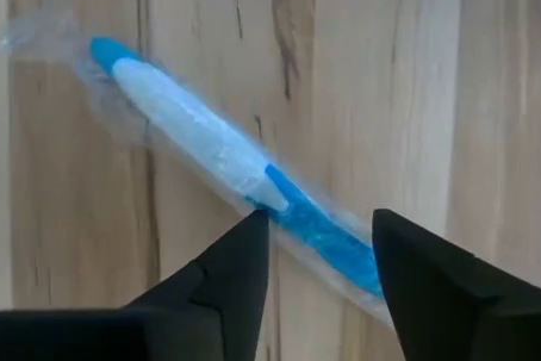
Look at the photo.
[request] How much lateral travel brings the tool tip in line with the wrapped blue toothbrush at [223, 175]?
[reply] left 0.029 meters
